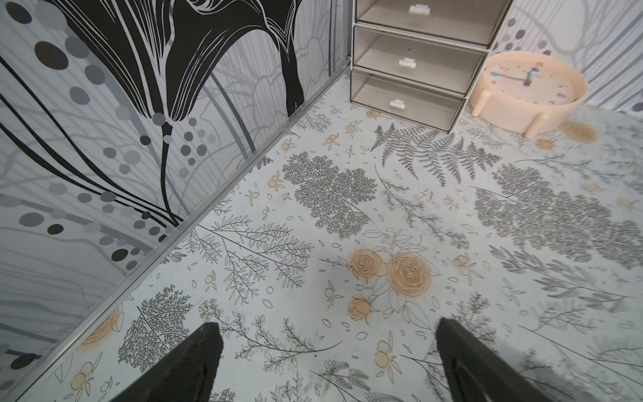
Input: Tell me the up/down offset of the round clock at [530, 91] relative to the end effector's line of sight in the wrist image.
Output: 76 mm up.
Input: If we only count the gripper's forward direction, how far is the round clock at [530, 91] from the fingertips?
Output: About 269 mm, forward only.
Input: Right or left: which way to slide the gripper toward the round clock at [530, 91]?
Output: I'd say right.
